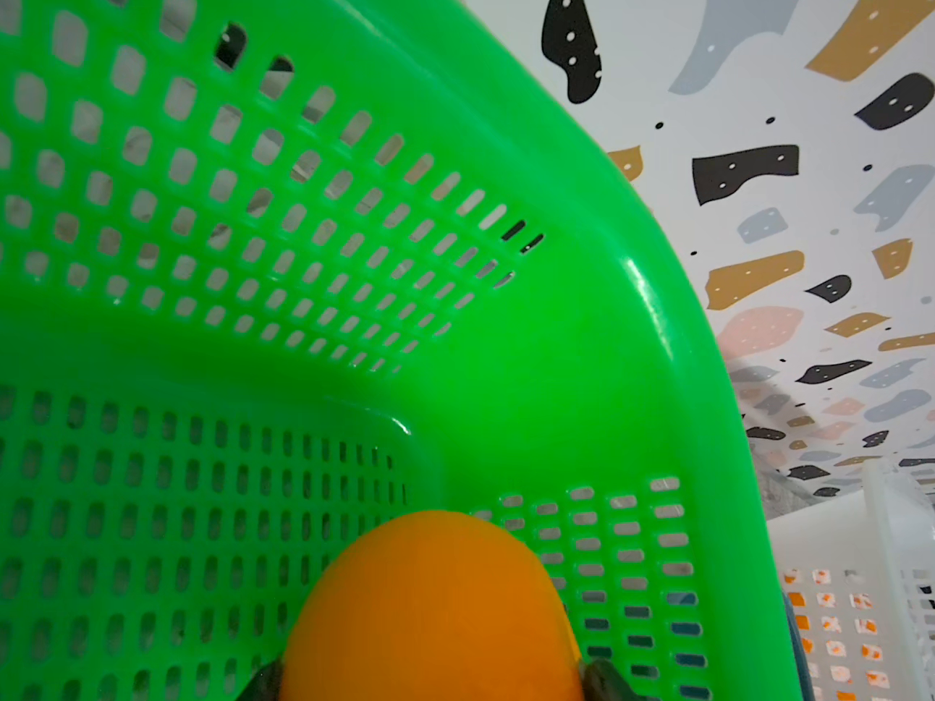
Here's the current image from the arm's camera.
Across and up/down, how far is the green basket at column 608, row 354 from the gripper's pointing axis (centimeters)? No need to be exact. Right 5 cm and up 4 cm.
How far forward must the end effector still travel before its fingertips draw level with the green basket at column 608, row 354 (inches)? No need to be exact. About 2 in.
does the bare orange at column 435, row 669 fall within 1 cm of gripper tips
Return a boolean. False
